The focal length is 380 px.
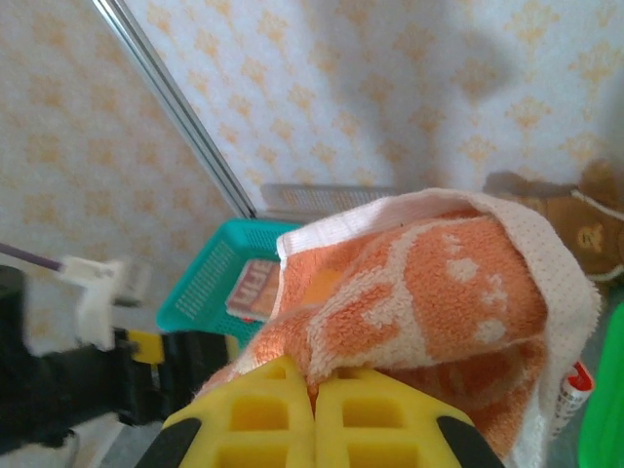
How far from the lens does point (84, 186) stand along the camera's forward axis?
0.663 m

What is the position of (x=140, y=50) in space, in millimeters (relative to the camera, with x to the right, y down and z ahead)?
(-329, -340, 710)

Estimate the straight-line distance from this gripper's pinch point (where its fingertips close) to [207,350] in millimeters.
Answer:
240

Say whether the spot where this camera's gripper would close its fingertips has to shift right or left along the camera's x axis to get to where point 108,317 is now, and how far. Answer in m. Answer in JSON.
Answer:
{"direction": "left", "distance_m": 0.155}

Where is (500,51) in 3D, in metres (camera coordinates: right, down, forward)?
(0.238, -0.232, 0.488)

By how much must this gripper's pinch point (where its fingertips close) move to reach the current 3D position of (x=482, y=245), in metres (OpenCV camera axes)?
(0.041, -0.032, 0.002)

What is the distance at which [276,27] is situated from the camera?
59.2cm

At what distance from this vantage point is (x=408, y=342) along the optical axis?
0.271 ft

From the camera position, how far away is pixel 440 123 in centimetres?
60.3

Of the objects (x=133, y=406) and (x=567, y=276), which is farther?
(x=133, y=406)

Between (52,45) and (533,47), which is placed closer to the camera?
(533,47)

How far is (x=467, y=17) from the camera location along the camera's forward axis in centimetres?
47.4

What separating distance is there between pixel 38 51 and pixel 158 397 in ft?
1.958

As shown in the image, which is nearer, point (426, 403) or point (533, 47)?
point (426, 403)

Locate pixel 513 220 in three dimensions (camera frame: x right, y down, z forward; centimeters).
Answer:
(5.0, -0.3, 9.6)

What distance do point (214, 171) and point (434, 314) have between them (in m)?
0.874

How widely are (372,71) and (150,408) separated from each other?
525 mm

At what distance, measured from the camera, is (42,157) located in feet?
1.983

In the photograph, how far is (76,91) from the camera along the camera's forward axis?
640mm

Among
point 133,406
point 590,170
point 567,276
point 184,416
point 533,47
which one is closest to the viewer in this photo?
point 184,416

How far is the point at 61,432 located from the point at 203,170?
696 millimetres

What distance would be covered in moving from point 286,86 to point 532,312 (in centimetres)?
65.2

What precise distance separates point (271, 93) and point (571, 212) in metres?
0.526

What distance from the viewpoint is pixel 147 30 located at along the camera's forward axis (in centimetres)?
69.7

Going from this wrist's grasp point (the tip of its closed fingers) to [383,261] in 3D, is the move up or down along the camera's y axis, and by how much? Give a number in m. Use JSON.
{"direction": "up", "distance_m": 0.027}

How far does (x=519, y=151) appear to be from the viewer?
0.583 m

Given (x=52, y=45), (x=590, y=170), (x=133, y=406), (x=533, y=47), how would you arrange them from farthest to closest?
(x=52, y=45) → (x=590, y=170) → (x=533, y=47) → (x=133, y=406)
